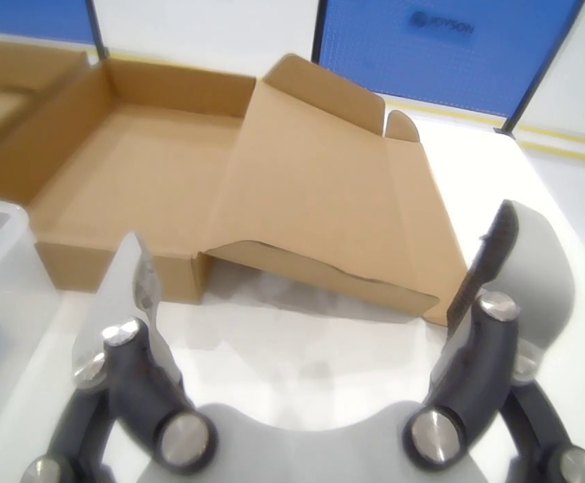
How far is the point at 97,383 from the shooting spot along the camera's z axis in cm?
8.0

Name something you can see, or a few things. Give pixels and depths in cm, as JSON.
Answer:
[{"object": "open cardboard box", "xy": [163, 162], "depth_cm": 41.5}]

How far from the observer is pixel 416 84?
86.16 inches

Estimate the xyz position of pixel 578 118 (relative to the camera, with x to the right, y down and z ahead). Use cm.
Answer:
(220.9, -94.0, 225.3)

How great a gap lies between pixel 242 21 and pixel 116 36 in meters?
0.906

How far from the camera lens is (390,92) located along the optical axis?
7.398 ft

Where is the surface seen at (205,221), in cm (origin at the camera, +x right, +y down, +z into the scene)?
(-9.3, -2.1, 35.9)

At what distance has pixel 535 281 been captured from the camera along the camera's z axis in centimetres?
7.2

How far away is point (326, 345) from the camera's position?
0.938 ft

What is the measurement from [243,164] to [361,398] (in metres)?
0.232

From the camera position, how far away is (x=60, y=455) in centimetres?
7.2

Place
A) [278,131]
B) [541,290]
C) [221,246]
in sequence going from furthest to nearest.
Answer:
[278,131]
[221,246]
[541,290]

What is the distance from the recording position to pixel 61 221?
34.4cm

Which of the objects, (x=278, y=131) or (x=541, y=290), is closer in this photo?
(x=541, y=290)

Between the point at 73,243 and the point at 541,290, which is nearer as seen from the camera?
the point at 541,290

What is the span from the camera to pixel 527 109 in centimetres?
224.9

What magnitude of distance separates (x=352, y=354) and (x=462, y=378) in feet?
0.748

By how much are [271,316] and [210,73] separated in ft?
1.152
